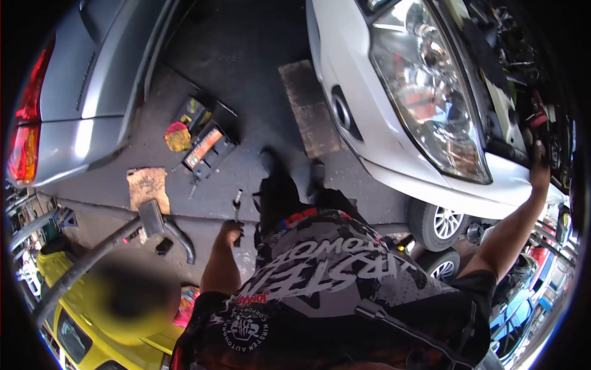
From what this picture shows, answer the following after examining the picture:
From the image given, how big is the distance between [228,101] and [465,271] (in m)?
1.49

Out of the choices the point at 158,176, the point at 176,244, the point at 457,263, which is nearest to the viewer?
the point at 158,176

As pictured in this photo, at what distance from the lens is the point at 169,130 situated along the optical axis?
1014 millimetres

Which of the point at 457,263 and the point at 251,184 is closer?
the point at 251,184

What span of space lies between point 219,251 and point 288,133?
97.7 cm

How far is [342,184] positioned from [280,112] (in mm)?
688

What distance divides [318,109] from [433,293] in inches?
37.62

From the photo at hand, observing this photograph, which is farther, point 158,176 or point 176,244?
point 176,244

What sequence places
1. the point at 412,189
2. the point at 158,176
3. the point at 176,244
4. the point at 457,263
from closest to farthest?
the point at 412,189 → the point at 158,176 → the point at 176,244 → the point at 457,263

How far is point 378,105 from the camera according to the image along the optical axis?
35.3cm

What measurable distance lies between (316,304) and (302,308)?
17 mm

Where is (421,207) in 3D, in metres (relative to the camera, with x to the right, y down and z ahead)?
(1.005, 0.107, 1.272)

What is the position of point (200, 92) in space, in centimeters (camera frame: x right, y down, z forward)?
(-70.0, -74.2, 111.8)

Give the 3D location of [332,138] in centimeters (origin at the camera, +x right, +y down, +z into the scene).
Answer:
(19.7, -29.3, 97.7)

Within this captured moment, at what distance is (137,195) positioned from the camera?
4.090 ft

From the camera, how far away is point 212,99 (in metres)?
1.14

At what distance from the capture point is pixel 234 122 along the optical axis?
120.6cm

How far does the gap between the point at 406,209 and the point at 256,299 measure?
5.829ft

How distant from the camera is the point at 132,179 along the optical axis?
48.31 inches

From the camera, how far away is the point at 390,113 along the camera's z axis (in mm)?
345

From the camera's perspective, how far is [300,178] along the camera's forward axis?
131.4 cm

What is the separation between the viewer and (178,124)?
96.9 centimetres
